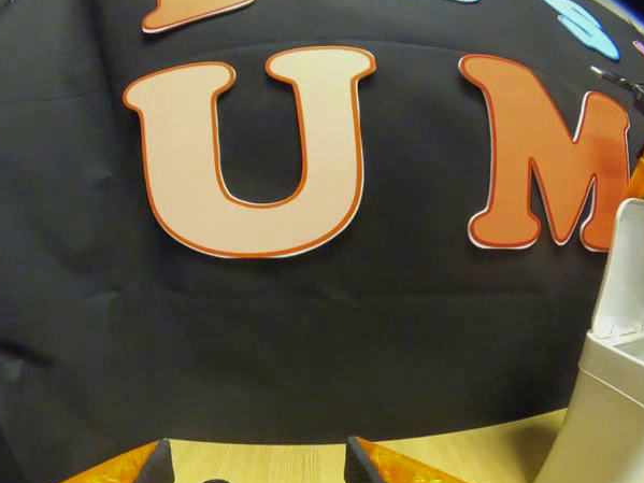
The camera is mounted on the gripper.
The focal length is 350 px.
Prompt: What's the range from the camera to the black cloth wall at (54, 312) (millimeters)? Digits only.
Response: 351

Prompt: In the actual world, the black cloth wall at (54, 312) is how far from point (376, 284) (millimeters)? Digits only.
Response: 437

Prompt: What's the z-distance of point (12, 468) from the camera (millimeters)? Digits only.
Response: 218

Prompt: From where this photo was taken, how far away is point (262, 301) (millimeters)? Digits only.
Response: 433

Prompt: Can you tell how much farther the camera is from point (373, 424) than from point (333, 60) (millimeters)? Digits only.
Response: 77

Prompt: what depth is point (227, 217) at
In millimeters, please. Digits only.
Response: 414

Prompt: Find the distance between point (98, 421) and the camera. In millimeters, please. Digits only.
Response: 368

